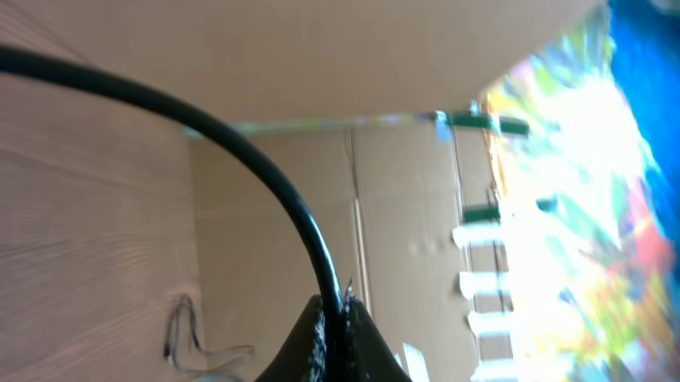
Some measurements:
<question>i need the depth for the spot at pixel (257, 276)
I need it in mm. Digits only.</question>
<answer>923</answer>
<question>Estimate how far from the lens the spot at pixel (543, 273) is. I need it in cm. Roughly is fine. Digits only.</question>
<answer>104</answer>
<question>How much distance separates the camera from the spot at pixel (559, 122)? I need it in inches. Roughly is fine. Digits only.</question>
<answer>44</answer>
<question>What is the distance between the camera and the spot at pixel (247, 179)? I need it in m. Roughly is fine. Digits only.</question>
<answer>0.94</answer>
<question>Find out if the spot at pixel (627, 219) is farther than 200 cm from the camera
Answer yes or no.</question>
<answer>No</answer>
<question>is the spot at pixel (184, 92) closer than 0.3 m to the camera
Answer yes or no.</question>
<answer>No</answer>
